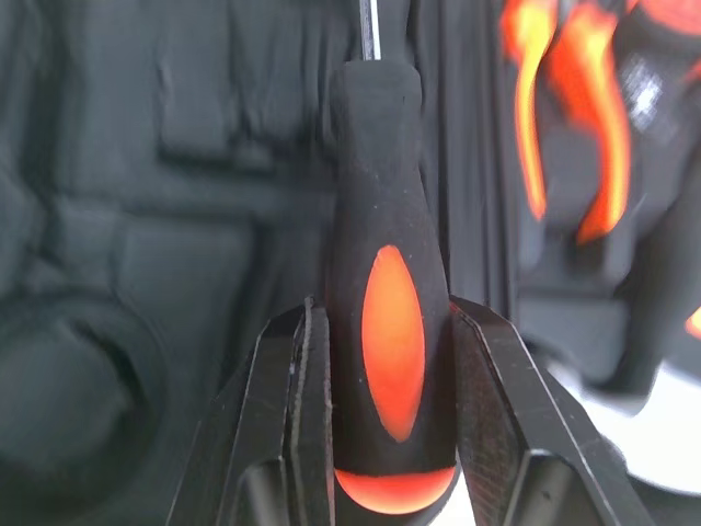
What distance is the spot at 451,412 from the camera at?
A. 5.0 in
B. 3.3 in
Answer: B
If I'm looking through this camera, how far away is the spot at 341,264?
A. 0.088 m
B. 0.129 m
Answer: A
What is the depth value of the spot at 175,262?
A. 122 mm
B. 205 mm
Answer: A
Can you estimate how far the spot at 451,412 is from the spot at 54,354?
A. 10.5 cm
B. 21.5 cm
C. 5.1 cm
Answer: A
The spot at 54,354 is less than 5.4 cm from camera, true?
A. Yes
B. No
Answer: B
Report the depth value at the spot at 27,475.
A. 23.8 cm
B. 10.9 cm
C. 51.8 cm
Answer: B
